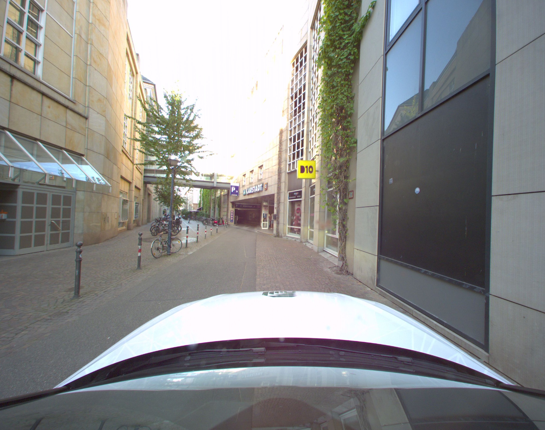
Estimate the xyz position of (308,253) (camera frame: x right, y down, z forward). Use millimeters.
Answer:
(1343, 1620, 8413)

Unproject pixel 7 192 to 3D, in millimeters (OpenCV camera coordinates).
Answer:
(-8851, -682, 6725)

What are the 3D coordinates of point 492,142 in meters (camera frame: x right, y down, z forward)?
(2.26, -0.73, 2.13)

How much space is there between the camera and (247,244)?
1093cm

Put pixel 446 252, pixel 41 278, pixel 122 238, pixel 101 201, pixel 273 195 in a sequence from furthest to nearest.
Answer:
pixel 273 195
pixel 122 238
pixel 101 201
pixel 41 278
pixel 446 252

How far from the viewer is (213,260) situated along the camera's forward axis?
7023 millimetres

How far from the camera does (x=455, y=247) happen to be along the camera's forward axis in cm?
252

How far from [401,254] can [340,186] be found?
2770 mm

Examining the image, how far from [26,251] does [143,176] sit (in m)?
17.6

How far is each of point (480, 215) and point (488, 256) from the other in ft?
1.44

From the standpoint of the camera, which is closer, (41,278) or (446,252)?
(446,252)

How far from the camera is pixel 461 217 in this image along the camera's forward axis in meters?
2.47

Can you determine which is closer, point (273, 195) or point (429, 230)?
point (429, 230)

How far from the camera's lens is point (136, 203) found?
63.4 ft

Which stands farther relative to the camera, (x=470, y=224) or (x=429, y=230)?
(x=429, y=230)

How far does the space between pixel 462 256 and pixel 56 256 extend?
10.6m

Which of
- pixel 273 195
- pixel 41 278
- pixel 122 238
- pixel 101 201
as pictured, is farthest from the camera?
pixel 273 195

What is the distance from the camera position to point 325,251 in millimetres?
8502

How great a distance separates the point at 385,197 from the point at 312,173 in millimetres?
5348

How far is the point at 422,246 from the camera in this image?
3.06 meters

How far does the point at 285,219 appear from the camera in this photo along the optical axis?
14621mm

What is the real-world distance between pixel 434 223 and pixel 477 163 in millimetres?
879

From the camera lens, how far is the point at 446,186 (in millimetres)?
2670
